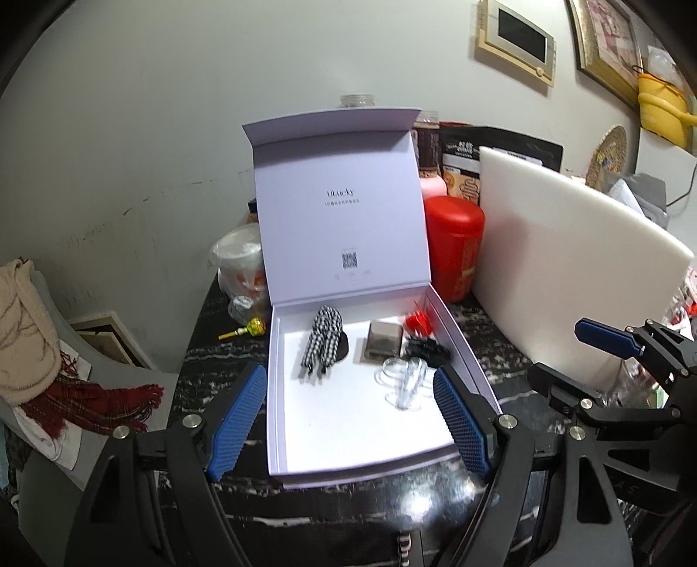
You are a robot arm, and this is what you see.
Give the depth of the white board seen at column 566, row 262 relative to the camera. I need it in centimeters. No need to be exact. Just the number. 23
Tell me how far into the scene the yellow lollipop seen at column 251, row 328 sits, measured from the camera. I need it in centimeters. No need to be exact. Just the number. 38
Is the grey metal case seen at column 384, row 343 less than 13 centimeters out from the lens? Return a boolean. false
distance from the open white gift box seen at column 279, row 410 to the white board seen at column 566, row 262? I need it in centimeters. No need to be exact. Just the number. 37
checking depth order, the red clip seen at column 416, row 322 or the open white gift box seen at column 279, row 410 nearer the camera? open white gift box
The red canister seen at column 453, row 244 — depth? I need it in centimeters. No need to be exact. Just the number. 34
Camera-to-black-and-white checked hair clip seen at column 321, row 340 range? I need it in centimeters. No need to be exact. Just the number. 32
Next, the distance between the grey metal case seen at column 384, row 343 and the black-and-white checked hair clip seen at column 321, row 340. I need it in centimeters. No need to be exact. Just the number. 8
